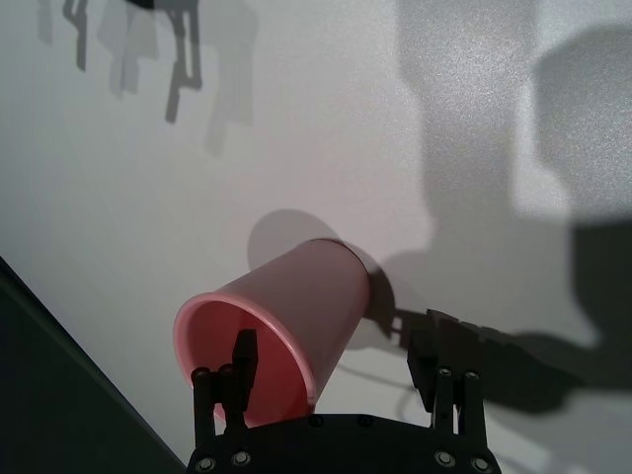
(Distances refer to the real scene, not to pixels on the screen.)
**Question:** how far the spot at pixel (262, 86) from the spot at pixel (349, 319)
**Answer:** About 4.9 in.

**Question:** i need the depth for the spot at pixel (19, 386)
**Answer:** Approximately 30.6 in.

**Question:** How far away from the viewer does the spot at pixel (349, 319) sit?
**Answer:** Somewhere near 7.0 in.

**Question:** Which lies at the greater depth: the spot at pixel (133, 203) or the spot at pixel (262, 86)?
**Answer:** My answer is the spot at pixel (133, 203).

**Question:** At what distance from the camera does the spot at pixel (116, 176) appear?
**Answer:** 11.0 in, roughly.

